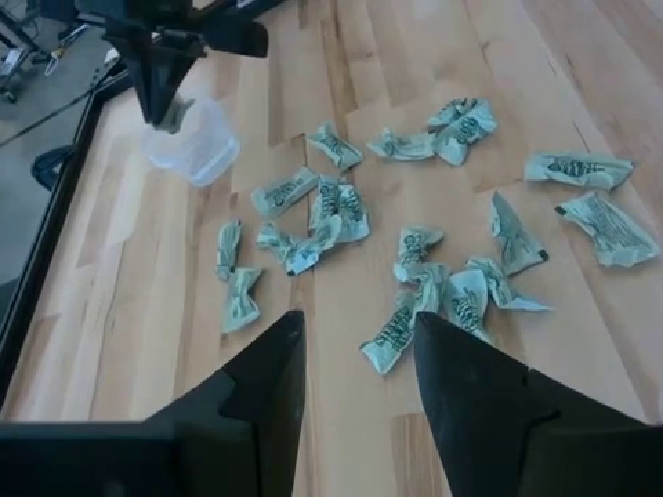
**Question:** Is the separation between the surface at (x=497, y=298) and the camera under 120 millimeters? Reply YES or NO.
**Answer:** NO

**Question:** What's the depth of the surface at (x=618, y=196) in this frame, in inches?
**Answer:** Roughly 10.9 inches from the viewpoint.

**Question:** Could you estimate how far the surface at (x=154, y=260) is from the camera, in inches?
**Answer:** It's 17.7 inches away.

